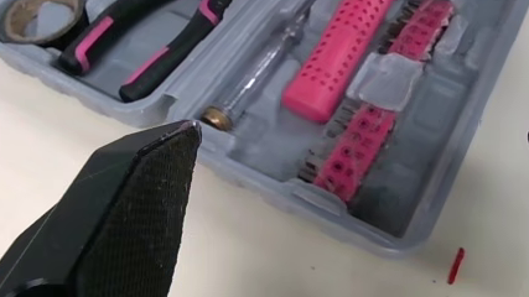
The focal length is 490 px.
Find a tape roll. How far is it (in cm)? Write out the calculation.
Pixel: (25, 8)
Endpoints: (7, 11), (88, 22)
Size in pixels = √((88 - 7)² + (22 - 11)²) = 82 px
Actual size ≈ 4.2 cm
Depth = focal length · actual size / size in pixels = 490 · 4.2 / 82 = 25.1 cm
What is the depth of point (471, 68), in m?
0.236
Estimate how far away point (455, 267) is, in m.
0.195
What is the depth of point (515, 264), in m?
0.197
